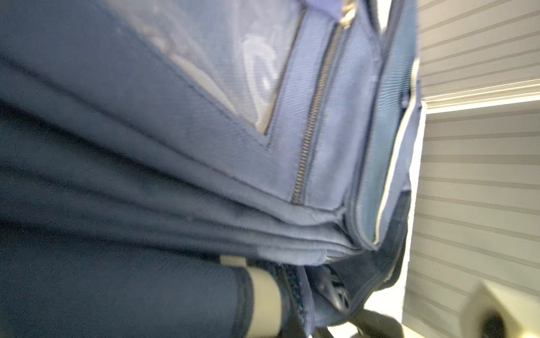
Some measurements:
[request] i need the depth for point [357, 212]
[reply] around 12.1 centimetres
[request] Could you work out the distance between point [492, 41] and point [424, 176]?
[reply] around 35.2 centimetres
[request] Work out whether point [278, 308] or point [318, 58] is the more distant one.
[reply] point [318, 58]
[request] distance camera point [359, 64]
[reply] around 11.2 centimetres
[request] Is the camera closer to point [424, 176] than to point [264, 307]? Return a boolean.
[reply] false
